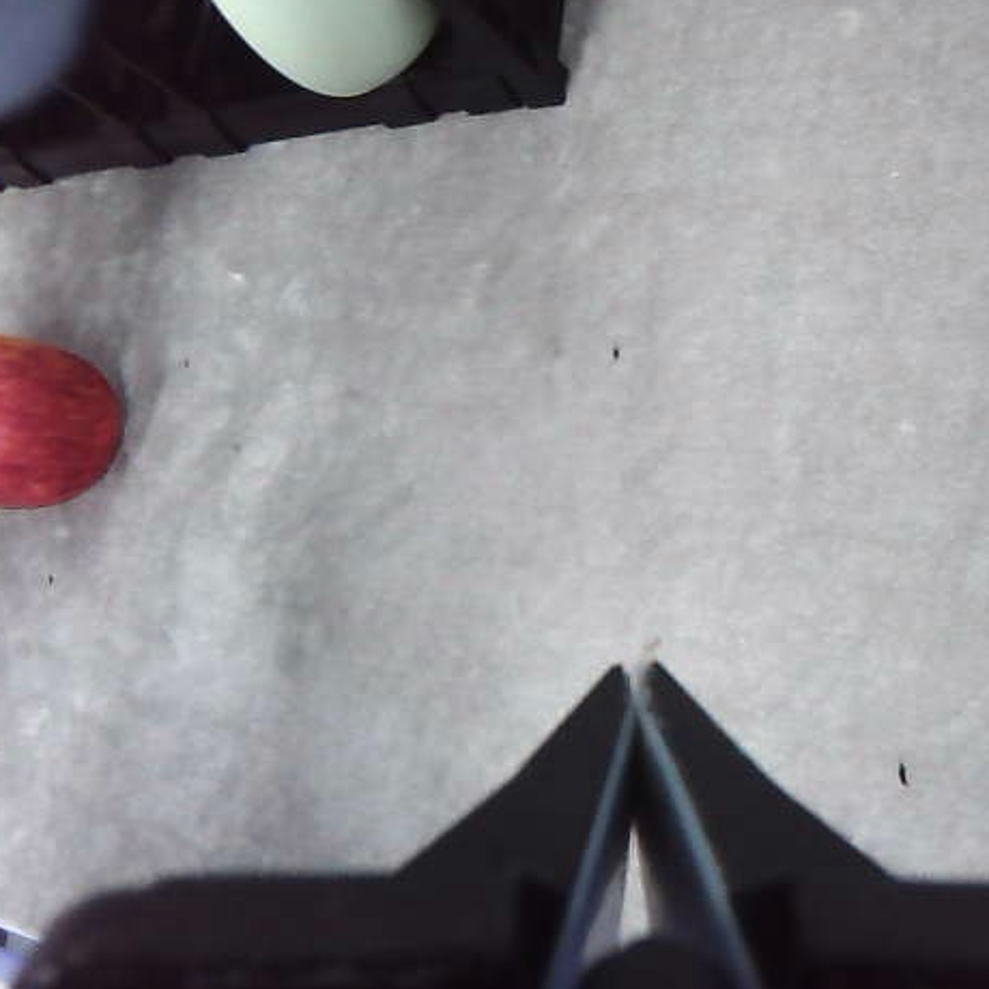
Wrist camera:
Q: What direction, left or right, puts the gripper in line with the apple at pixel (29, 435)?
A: left
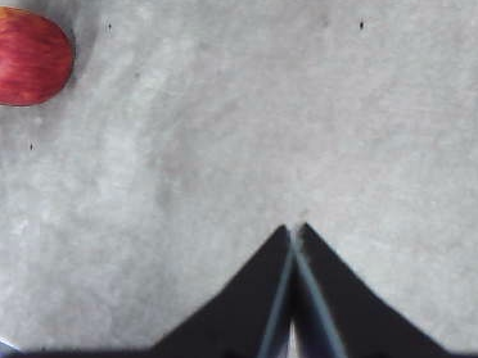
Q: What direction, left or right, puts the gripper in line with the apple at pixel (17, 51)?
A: left
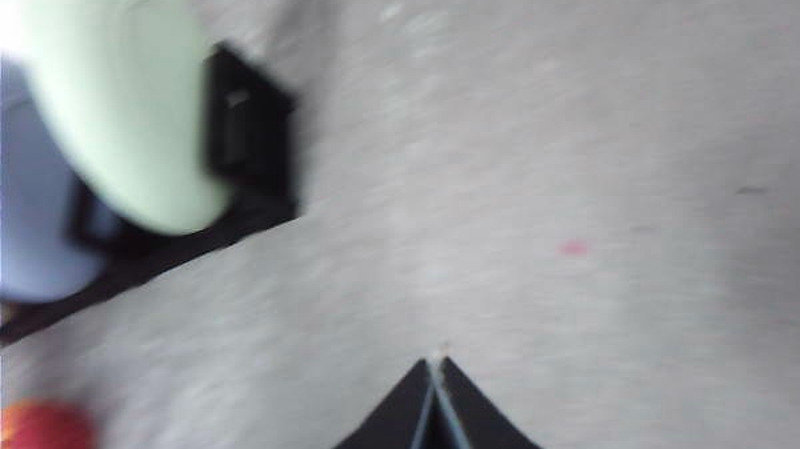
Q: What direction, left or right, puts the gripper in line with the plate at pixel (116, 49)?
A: left
